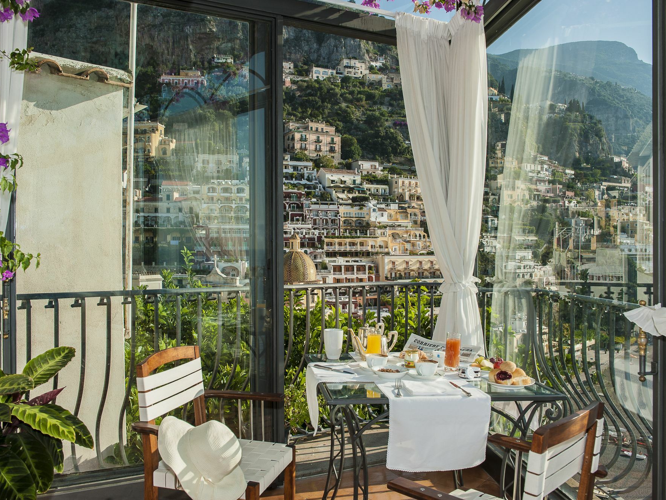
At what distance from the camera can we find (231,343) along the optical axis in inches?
111

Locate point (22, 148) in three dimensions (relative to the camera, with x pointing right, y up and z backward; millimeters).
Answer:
(-1432, 467, -2387)

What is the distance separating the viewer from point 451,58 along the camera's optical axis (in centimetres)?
313

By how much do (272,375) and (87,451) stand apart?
98 centimetres

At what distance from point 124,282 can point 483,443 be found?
181cm

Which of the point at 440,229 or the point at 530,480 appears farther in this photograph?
the point at 440,229

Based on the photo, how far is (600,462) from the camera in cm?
227

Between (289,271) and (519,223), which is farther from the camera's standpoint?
(289,271)

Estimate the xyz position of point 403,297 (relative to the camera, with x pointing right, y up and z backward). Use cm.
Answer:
(56, -37, -413)

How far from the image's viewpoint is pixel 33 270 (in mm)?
2432

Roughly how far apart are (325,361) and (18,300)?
57.6 inches

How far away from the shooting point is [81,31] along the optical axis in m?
2.48

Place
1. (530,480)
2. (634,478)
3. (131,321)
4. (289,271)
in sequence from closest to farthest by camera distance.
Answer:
(530,480) < (634,478) < (131,321) < (289,271)

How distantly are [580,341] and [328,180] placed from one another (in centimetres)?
210

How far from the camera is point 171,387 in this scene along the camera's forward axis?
214 centimetres

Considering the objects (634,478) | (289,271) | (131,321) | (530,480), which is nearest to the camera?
(530,480)

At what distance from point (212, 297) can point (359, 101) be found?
6.63 feet

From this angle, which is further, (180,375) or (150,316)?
(150,316)

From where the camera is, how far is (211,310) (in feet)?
9.07

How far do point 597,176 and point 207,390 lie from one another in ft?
6.59

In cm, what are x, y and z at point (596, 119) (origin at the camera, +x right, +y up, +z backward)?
(111, 55, -221)

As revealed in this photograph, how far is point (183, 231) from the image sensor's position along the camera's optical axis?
2.66m

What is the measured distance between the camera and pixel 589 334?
7.42 feet
